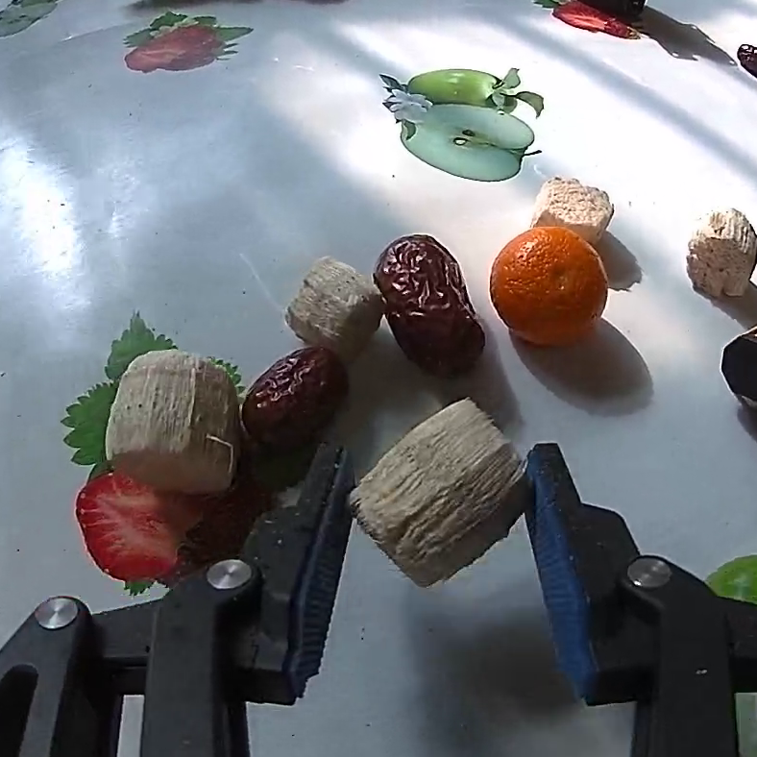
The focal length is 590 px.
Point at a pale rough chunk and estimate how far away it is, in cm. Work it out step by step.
Location: (444, 492)
Edges: (380, 547), (507, 442)
Size in pixels = √((507 - 380)² + (547 - 442)²) = 165 px
Physical size ≈ 3.2 cm
Depth = focal length × physical size / size in pixels = 590 × 3.2 / 165 = 11.4 cm
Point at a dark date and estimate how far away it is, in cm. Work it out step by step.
Location: (433, 323)
Edges: (402, 237), (454, 374)
Size in pixels = √((454 - 402)² + (374 - 237)²) = 147 px
Physical size ≈ 4.4 cm
Depth = focal length × physical size / size in pixels = 590 × 4.4 / 147 = 17.7 cm
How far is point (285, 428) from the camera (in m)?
0.146
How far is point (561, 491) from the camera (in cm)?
10.3
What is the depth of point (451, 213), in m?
0.219
